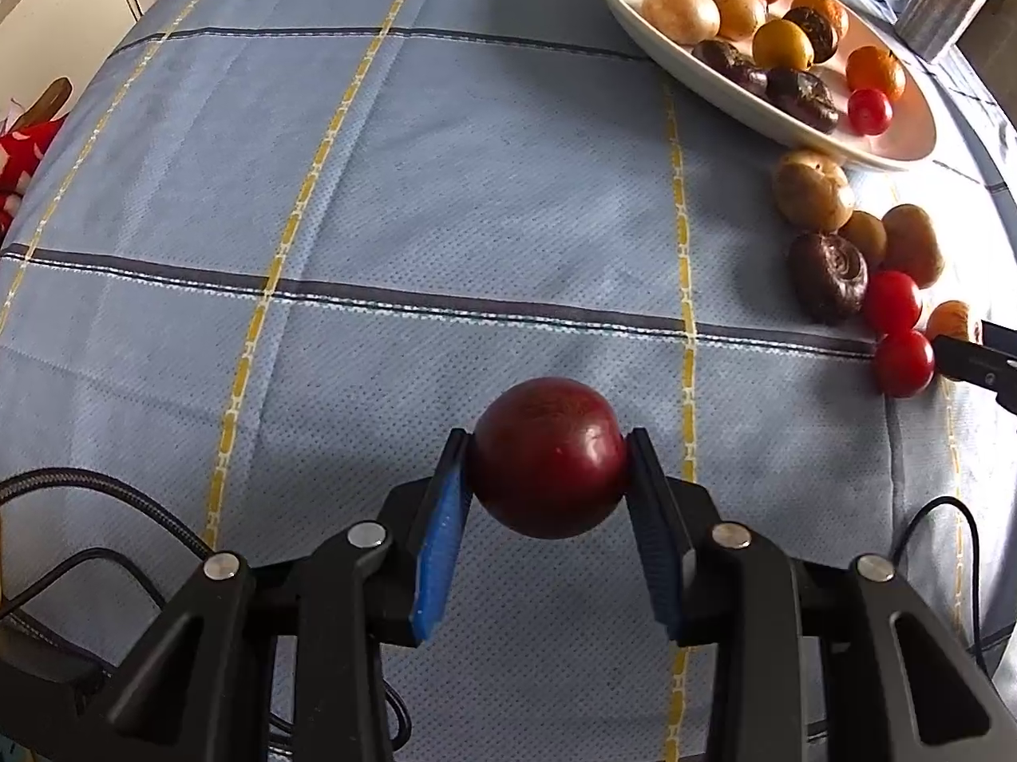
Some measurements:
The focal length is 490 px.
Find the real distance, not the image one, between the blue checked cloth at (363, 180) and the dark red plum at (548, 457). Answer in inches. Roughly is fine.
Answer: 6
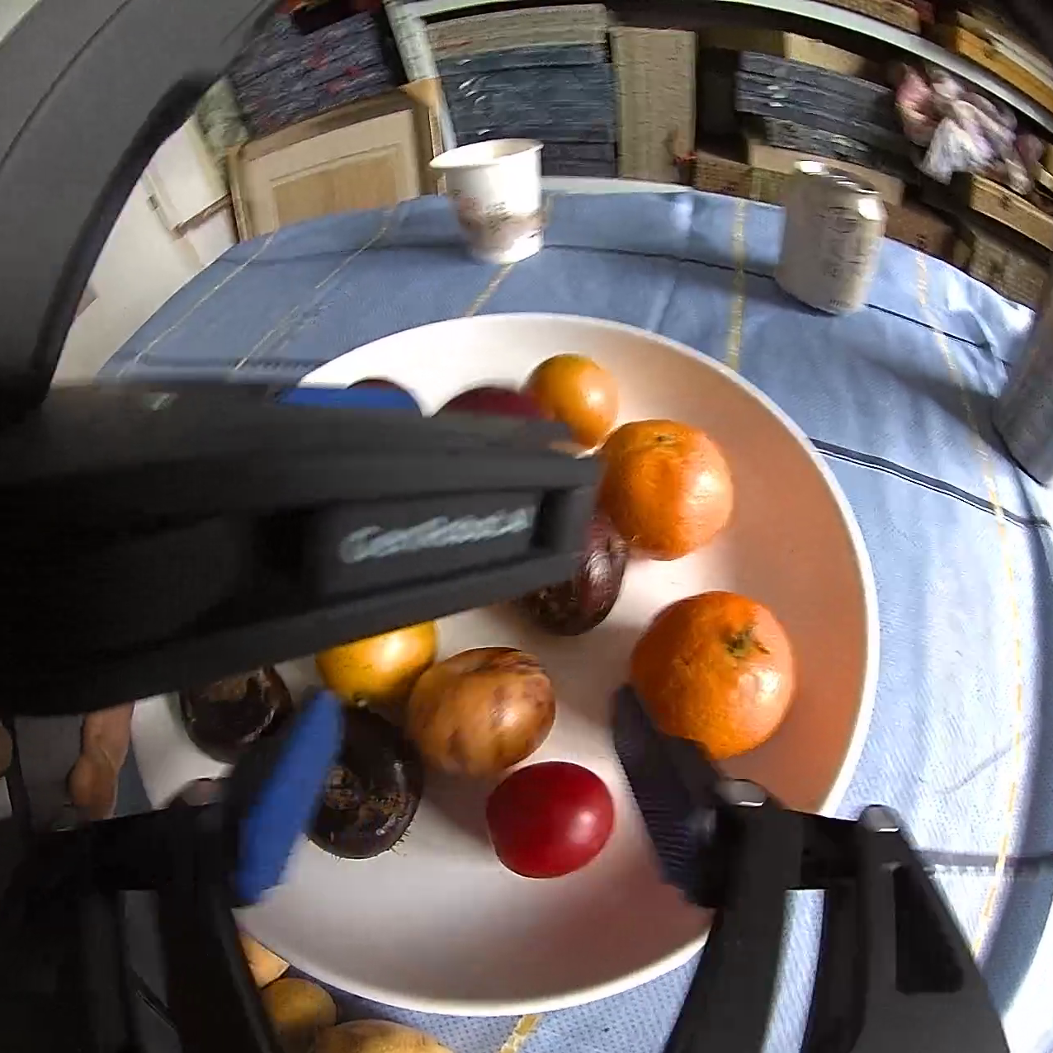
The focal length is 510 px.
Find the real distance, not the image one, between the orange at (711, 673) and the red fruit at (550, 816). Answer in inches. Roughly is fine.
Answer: 2
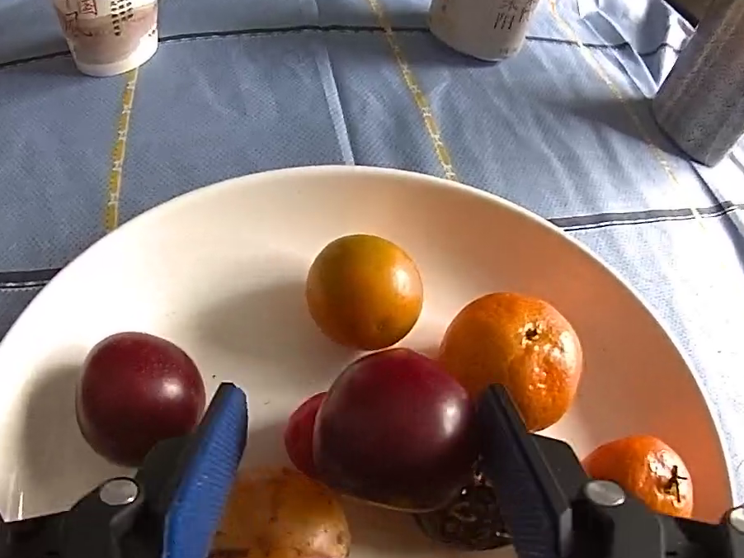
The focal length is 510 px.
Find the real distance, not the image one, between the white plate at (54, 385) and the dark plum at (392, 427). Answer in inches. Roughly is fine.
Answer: 4
